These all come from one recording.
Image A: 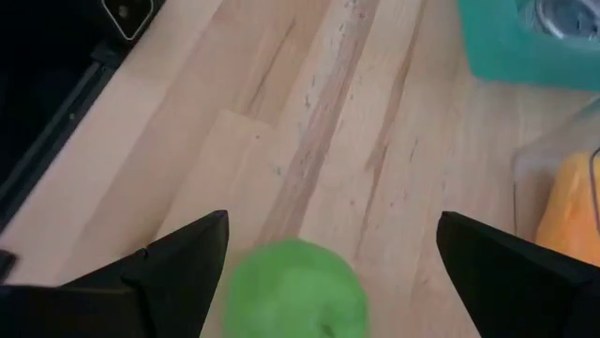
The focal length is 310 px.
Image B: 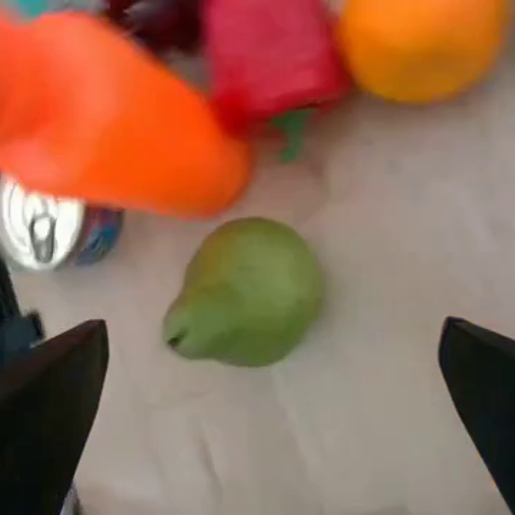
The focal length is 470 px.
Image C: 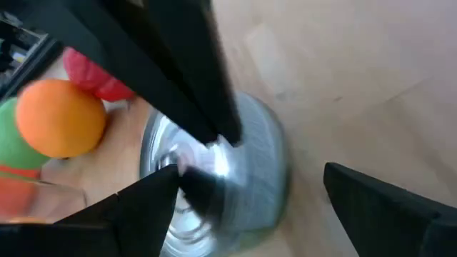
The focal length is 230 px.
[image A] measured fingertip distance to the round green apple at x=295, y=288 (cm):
11
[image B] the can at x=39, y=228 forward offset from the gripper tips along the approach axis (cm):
19
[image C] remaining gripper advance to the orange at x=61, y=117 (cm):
10
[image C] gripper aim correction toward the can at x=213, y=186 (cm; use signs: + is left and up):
(2, -1)
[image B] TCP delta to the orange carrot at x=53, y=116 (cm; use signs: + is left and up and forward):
(7, 5, 7)
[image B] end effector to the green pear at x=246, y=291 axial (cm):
9
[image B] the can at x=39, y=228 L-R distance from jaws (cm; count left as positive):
13
